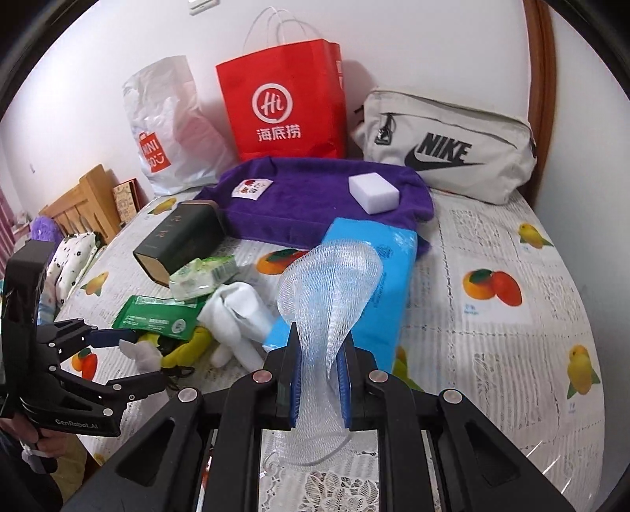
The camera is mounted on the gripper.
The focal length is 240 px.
> depth check: pixel (x=353, y=158) vs pixel (x=421, y=323), which is farther
Pixel (x=353, y=158).
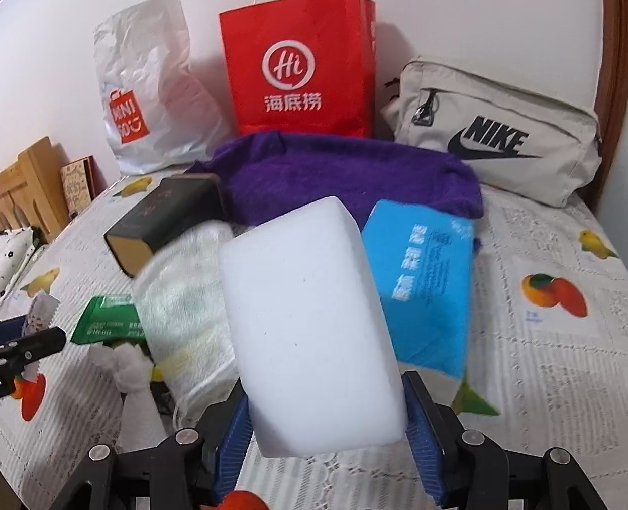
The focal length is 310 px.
> depth check: pixel (x=539, y=263) vs pixel (x=484, y=410), which is farther
Pixel (x=539, y=263).
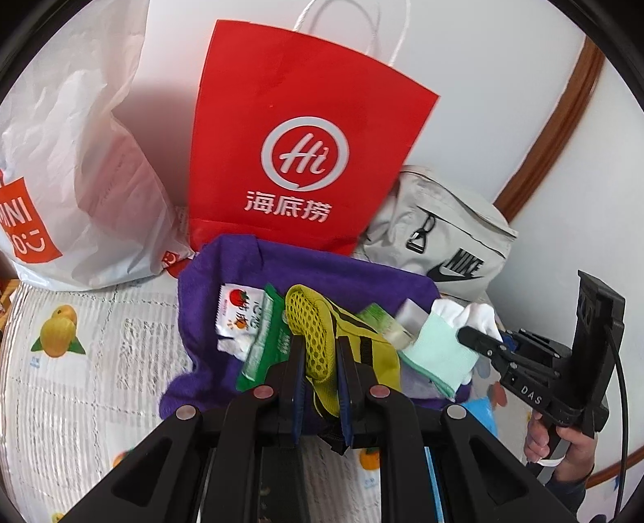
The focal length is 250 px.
> depth check: pixel (x=174, y=211) vs pixel (x=470, y=119), which is farther
Pixel (x=470, y=119).
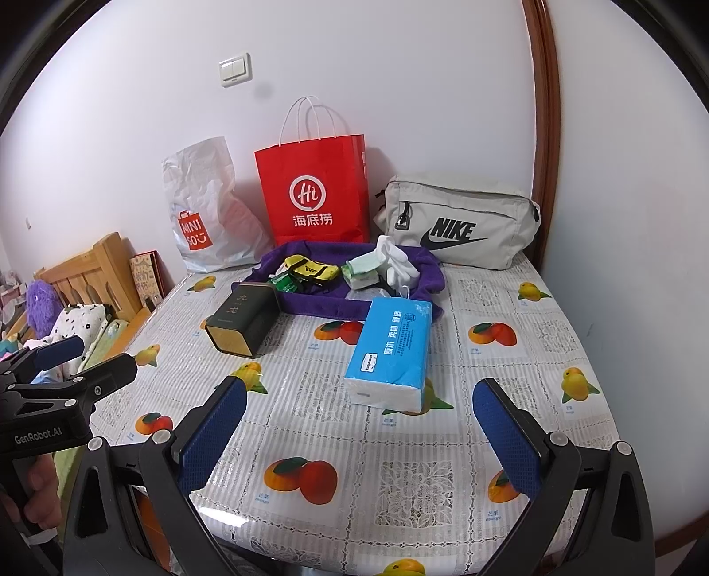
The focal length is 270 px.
> depth check: pixel (x=210, y=440) vs pixel (x=323, y=516), which is farther
Pixel (x=323, y=516).
